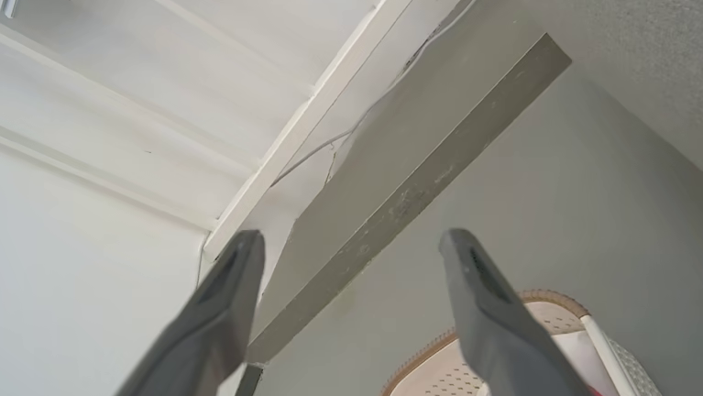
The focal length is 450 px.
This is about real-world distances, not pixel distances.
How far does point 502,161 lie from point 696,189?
280 millimetres

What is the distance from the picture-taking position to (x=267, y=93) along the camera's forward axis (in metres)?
1.032

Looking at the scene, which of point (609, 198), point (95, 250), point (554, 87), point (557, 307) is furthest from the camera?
point (95, 250)

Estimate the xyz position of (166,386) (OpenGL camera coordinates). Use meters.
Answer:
(-0.028, -0.029, -0.067)

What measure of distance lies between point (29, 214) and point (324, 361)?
63.5 centimetres

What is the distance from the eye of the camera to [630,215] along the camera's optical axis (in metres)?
0.508

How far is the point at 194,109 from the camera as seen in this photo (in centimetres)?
103.2

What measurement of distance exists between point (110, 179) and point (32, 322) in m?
0.312

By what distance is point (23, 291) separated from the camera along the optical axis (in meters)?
0.826

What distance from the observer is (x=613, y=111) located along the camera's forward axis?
1.916 ft

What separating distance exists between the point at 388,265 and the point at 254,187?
1.033ft

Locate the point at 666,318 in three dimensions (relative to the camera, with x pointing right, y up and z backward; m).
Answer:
(0.304, -0.116, -0.433)

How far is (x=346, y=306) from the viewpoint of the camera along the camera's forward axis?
35.19 inches

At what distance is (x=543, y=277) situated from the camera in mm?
566

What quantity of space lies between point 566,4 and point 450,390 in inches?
16.06

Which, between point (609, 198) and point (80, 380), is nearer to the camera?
point (609, 198)

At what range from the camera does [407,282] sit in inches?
30.59

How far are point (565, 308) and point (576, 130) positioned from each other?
1.076 ft

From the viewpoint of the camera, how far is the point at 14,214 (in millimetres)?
823

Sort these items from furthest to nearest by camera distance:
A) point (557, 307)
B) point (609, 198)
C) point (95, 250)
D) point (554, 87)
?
1. point (95, 250)
2. point (554, 87)
3. point (609, 198)
4. point (557, 307)

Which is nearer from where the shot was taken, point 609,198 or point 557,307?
point 557,307

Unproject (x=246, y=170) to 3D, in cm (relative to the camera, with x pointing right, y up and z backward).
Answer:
(-24.7, 6.7, -105.8)
